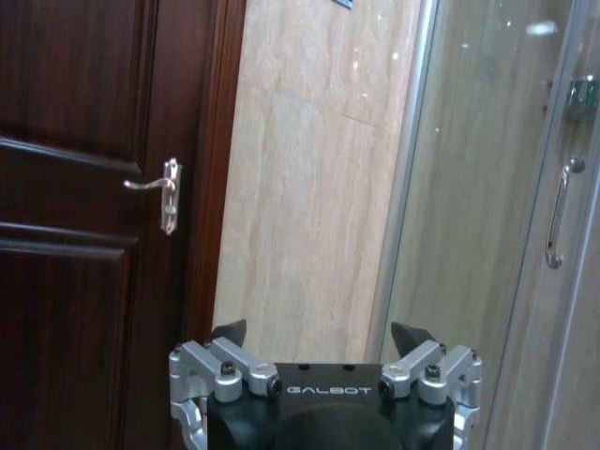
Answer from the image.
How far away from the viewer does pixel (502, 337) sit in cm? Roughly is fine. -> Approximately 62 cm.
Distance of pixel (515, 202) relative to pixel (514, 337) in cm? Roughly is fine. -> Approximately 20 cm.
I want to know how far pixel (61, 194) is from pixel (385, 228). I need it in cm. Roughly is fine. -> Approximately 82 cm.
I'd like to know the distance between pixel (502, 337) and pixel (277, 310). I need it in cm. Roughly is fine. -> Approximately 51 cm.
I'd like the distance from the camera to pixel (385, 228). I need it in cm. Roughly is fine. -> Approximately 92 cm.
